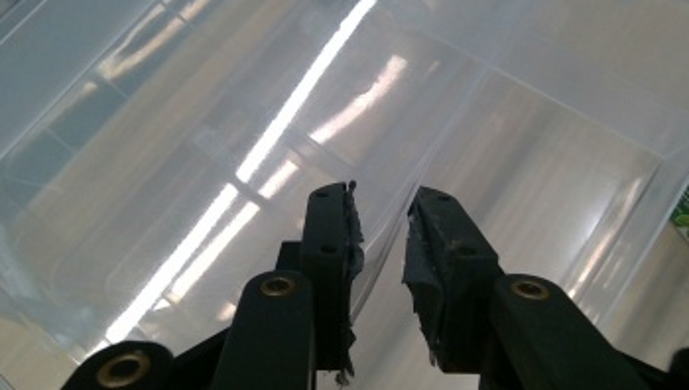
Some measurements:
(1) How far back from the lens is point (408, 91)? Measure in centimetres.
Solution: Somewhere near 32.4 cm.
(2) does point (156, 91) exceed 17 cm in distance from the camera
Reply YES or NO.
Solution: YES
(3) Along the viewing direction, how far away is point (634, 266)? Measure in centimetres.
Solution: Estimated at 27.0 cm.
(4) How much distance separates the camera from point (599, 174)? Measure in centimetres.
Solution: Around 29.5 cm.
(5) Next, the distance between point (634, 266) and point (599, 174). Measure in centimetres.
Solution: My estimate is 6.6 cm.
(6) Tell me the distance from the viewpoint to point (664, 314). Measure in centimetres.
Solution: 26.1 cm, roughly.
